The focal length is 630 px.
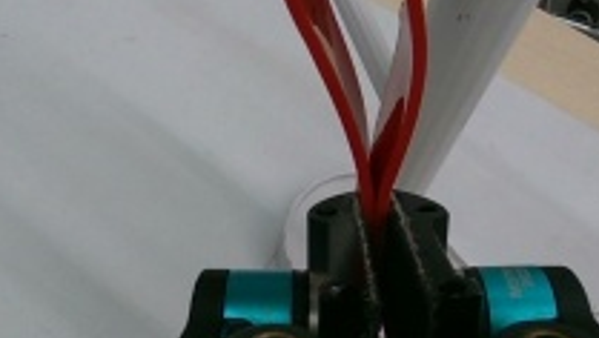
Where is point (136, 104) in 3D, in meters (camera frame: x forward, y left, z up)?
(0.250, 0.065, 0.025)

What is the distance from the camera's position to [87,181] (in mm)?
228

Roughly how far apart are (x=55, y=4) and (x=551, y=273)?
0.249m

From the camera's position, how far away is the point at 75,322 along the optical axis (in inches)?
7.88

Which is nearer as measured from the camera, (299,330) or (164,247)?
(299,330)

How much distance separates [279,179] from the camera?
0.787 ft

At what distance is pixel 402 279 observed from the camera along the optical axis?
0.295ft

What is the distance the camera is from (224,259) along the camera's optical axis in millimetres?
219

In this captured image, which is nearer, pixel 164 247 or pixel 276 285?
pixel 276 285

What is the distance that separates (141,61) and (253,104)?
0.050m

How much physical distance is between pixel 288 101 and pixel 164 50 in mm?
57

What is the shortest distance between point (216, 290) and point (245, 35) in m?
0.205

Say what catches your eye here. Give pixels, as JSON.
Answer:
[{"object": "red strap", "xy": [414, 55]}]

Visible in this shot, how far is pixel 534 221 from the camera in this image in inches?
9.68

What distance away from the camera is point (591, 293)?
232 mm

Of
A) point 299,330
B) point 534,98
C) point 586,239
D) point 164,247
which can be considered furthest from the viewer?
point 534,98

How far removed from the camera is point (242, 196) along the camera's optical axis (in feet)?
0.768

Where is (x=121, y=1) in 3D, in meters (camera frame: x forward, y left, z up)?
(0.279, 0.077, 0.072)
